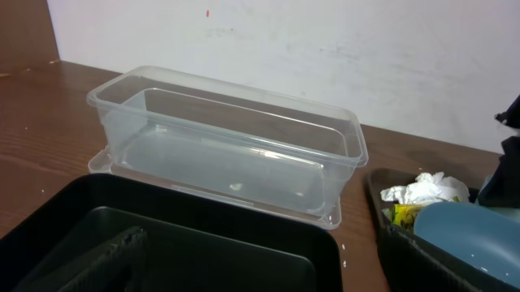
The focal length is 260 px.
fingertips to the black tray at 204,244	20.1 centimeters.
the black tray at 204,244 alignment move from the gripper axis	5.9 centimeters to the left; 14.1 centimeters down.
